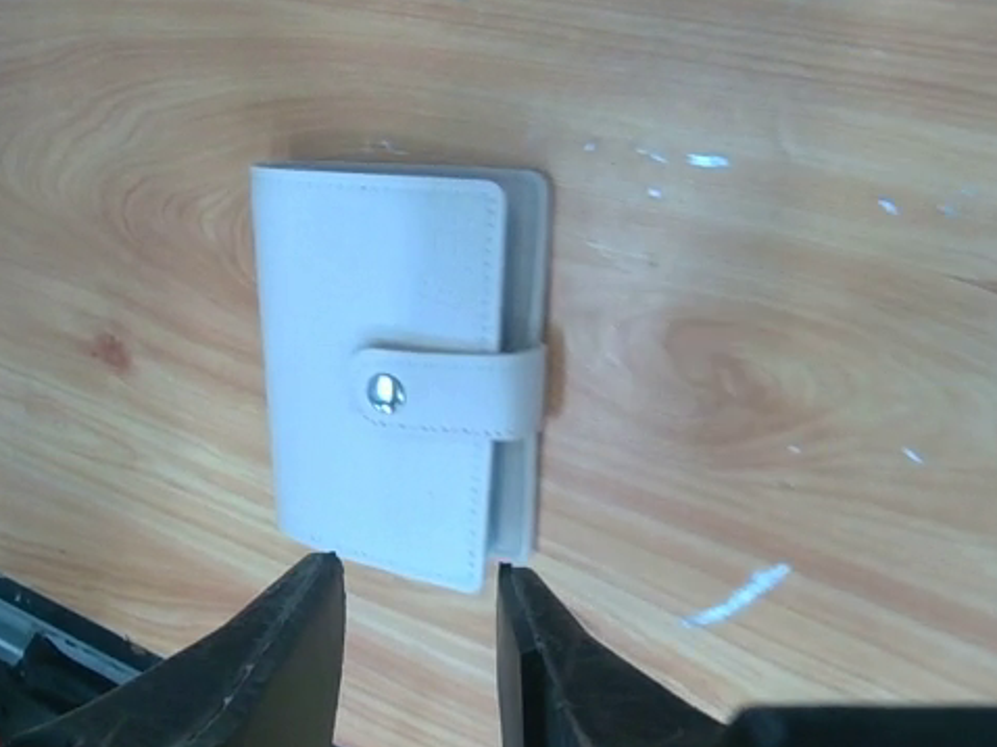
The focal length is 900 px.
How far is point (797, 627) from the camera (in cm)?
22.3
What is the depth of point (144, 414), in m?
0.299
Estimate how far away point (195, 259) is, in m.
0.268
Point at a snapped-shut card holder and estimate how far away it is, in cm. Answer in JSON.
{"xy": [403, 249], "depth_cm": 21.3}
